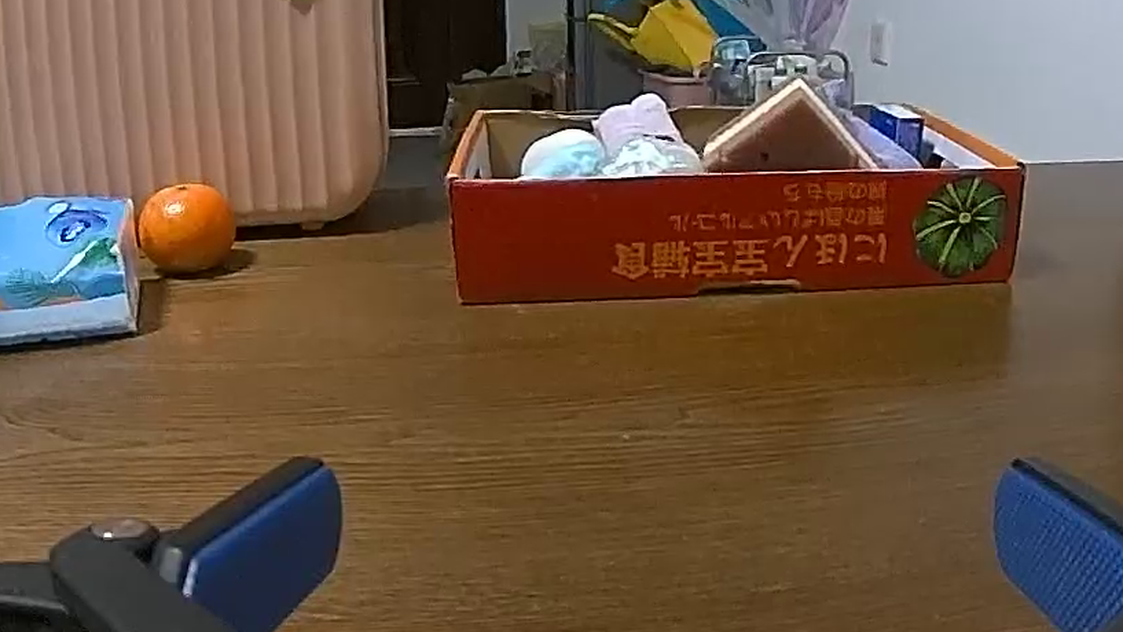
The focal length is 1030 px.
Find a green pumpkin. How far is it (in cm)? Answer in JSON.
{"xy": [961, 228], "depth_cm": 57.2}
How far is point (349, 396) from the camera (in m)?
0.44
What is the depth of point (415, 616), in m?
0.29
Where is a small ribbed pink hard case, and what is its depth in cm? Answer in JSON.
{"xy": [176, 58], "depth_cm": 62.6}
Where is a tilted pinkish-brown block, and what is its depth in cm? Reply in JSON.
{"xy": [795, 133], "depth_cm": 54.9}
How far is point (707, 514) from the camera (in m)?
0.35
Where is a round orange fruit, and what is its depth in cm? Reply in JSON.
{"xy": [186, 227], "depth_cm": 58.5}
